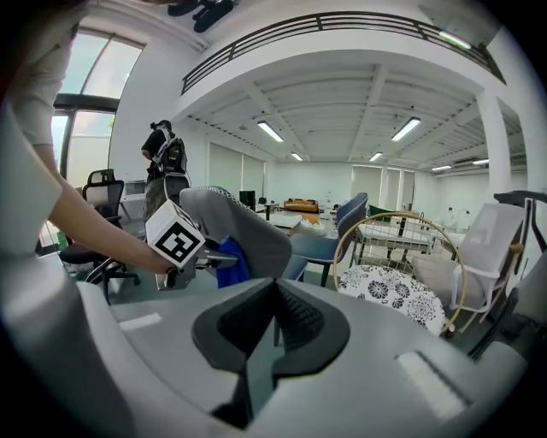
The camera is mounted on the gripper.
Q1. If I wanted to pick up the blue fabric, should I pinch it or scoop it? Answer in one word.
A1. Pinch

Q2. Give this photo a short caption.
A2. Gripper's view of a bright workspace

Q3. At what distance from the camera does the cloth at (x=234, y=275) appear?
A3. 0.28 m

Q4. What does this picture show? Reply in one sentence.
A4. A fisheye view past black gripper jaws shows a bright white room with office chairs, tables and a balcony, with an arm reaching in from the left near a cube with a black-and-white marker and a person in dark clothes standing behind.

